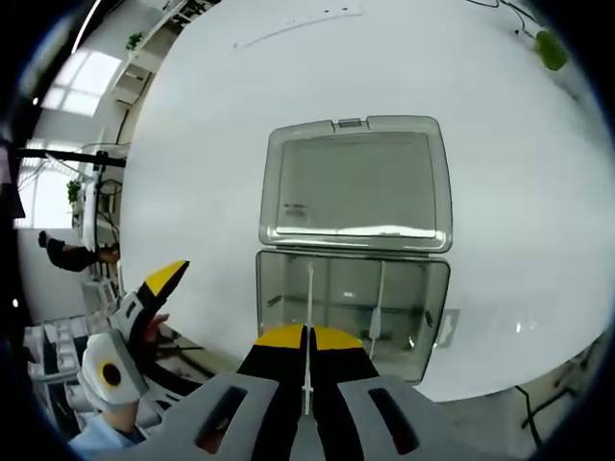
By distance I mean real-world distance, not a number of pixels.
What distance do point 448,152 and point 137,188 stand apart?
0.620 meters

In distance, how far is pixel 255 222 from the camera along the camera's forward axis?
9.12 inches

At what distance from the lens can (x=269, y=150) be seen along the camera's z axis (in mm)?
188

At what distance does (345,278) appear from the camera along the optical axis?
0.633 ft

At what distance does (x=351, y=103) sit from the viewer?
0.612 feet

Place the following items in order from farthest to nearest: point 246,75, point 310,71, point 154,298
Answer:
point 246,75
point 310,71
point 154,298

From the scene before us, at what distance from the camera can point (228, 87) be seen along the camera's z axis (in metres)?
0.256

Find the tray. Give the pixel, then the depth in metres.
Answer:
(423, 289), 0.165 metres

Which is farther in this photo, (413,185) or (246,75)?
(246,75)

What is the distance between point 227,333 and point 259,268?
159 mm

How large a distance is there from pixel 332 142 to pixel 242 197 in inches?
5.03

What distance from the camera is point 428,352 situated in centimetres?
12.3

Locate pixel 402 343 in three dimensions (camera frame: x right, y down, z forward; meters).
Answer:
(0.096, 0.111, 0.171)

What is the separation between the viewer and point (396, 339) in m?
0.173

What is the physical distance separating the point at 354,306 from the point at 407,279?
59 mm

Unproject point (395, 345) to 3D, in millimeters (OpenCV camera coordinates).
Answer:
(90, 114, 173)

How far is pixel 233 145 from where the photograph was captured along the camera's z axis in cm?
24.6

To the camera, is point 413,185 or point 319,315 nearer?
point 413,185
